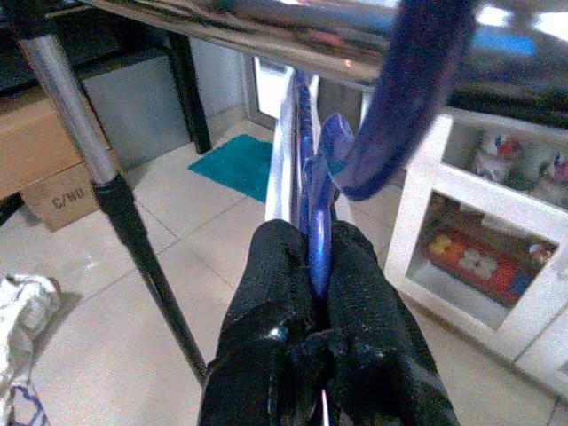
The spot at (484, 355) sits 85.3 centimetres from the camera.
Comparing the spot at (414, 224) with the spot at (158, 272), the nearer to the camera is the spot at (158, 272).
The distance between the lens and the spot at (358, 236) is 8.5 centimetres.
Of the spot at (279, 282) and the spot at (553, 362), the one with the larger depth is the spot at (553, 362).
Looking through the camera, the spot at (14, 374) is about 92.0 centimetres away.
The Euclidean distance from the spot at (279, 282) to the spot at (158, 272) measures 37.5 centimetres.
